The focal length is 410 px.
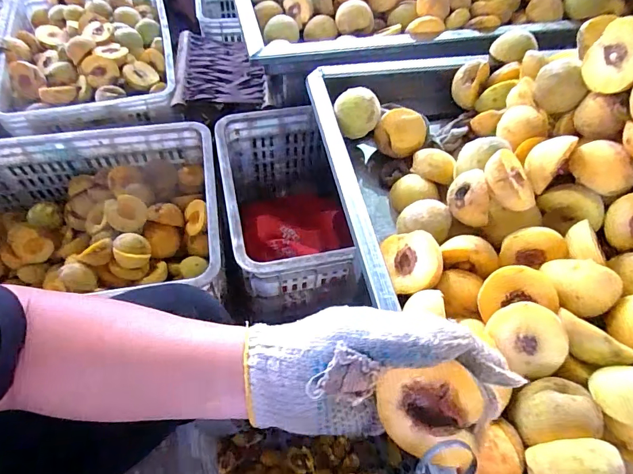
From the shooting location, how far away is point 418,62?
64.4 centimetres

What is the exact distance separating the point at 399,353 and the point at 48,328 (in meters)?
0.240

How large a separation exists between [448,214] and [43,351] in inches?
15.90

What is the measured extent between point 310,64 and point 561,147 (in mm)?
403

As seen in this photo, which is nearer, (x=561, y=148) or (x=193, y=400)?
(x=193, y=400)

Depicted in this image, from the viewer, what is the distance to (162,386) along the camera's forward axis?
0.272 m

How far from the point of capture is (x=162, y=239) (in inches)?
30.90

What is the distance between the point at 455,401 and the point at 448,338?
41 mm

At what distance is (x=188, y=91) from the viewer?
2.857 ft

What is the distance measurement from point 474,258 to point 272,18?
22.45 inches

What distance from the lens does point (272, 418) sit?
0.254m

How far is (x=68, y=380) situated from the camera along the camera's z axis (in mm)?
278

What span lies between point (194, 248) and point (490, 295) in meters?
0.575

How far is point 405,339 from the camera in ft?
0.755

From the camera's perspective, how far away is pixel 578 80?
19.58 inches

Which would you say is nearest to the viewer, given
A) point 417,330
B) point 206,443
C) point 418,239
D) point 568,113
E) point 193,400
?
point 417,330

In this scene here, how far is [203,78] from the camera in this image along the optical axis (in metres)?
0.909

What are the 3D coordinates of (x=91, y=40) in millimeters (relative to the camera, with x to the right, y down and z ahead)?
(-498, -433, 896)

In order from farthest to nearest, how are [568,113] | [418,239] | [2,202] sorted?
[2,202]
[568,113]
[418,239]

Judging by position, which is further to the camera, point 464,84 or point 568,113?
point 464,84

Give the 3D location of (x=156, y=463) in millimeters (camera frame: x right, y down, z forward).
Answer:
(-286, 403, 709)

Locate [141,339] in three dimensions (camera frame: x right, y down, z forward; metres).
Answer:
(-0.121, 0.071, 0.276)

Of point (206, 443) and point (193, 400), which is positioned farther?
point (206, 443)
